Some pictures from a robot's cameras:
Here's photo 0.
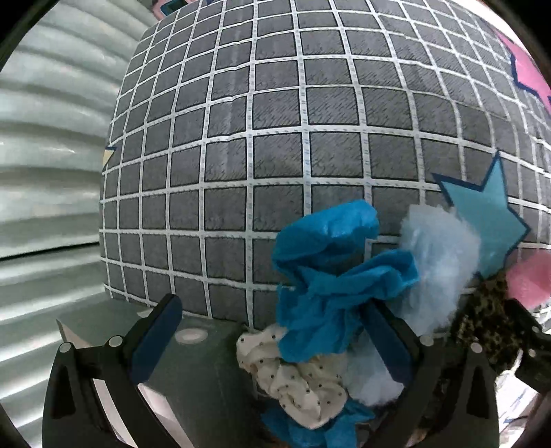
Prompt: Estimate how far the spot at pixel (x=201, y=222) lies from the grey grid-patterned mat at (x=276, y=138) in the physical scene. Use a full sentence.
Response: The distance separating the grey grid-patterned mat at (x=276, y=138) and the spot at pixel (x=201, y=222) is roughly 9.0 centimetres.

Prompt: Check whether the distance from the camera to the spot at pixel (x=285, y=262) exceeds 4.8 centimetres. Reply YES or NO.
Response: YES

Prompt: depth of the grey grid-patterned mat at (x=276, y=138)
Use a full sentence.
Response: Looking through the camera, the grey grid-patterned mat at (x=276, y=138) is about 14.5 centimetres away.

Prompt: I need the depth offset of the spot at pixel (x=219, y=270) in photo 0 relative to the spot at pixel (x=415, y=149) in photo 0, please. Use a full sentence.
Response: The depth of the spot at pixel (x=219, y=270) in photo 0 minus the depth of the spot at pixel (x=415, y=149) in photo 0 comes out to 5.0 centimetres.

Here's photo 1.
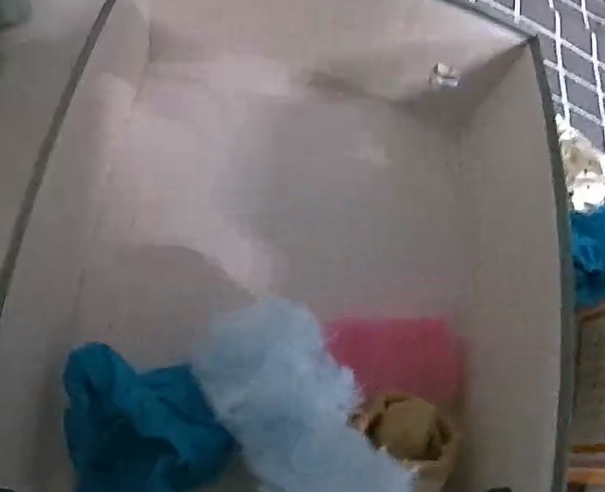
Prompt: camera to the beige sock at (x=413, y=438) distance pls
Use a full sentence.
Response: The camera sees the beige sock at (x=413, y=438) at a depth of 20.0 centimetres.

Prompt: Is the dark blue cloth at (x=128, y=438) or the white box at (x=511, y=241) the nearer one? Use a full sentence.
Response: Between the dark blue cloth at (x=128, y=438) and the white box at (x=511, y=241), the one more in the foreground is the dark blue cloth.

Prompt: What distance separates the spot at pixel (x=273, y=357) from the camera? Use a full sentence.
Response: The range from the camera to the spot at pixel (x=273, y=357) is 19.4 centimetres.

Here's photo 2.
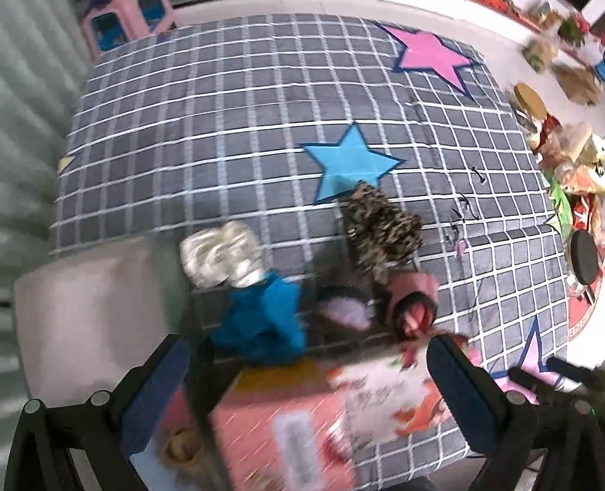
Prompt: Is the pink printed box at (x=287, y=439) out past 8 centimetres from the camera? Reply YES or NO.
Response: YES

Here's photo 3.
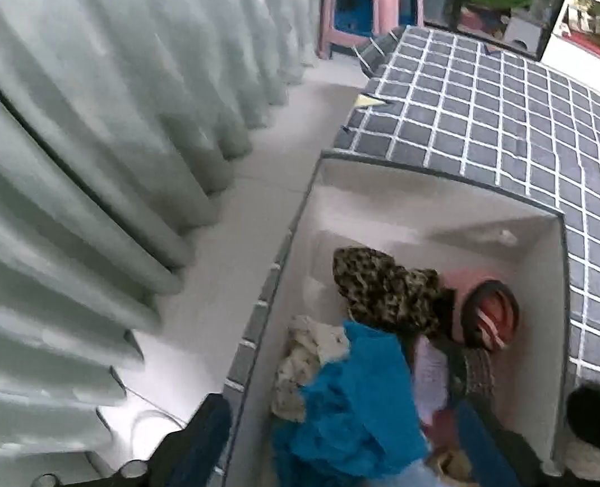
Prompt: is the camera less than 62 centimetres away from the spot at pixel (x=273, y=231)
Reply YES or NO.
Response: NO

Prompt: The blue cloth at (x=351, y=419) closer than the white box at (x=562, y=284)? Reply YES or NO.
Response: YES

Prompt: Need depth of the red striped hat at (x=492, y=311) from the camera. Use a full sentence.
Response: The camera is separated from the red striped hat at (x=492, y=311) by 22.3 centimetres.

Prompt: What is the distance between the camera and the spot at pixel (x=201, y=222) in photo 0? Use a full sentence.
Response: From where the picture was taken, the spot at pixel (x=201, y=222) in photo 0 is about 16.8 centimetres away.

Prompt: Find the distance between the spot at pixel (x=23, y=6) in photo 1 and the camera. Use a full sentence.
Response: By my estimate, the spot at pixel (x=23, y=6) in photo 1 is 91.7 centimetres from the camera.

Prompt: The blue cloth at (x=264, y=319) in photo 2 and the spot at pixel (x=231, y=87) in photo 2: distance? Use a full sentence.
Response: Taking depth into account, the blue cloth at (x=264, y=319) in photo 2 and the spot at pixel (x=231, y=87) in photo 2 are 32.0 centimetres apart.

